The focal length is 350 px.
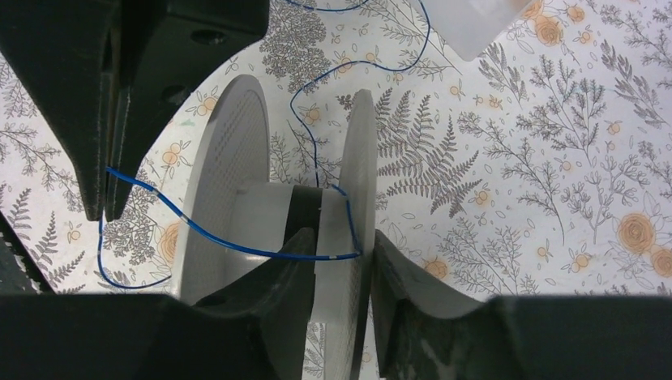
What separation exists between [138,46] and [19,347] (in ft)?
0.235

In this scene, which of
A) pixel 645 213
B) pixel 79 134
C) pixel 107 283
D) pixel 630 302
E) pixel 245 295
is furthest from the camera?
pixel 645 213

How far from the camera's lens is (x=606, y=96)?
1.163 feet

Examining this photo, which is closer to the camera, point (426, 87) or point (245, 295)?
point (245, 295)

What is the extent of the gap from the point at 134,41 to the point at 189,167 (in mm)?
249

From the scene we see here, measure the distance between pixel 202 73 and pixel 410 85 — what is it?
0.278 metres

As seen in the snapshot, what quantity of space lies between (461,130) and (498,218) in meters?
0.092

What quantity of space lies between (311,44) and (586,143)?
0.292 meters

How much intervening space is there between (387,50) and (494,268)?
23.4 centimetres

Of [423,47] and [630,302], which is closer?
[630,302]

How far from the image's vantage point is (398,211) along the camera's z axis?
326mm

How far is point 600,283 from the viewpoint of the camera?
0.332 m

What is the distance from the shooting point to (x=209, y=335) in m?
0.043

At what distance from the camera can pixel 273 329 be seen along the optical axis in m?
0.066

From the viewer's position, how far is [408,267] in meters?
0.099

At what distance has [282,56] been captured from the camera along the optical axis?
1.095 ft

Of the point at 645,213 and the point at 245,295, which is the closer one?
the point at 245,295

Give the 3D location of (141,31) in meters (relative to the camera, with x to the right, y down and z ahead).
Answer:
(-0.043, -0.035, 0.078)

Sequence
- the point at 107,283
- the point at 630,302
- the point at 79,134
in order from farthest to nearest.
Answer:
the point at 107,283, the point at 79,134, the point at 630,302

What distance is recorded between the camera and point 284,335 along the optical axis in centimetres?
7.5

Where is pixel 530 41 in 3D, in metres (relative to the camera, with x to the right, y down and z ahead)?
(0.200, -0.152, 0.355)

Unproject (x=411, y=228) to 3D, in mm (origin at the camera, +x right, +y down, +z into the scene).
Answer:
(70, 35, 325)

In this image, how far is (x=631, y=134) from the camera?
1.156 ft
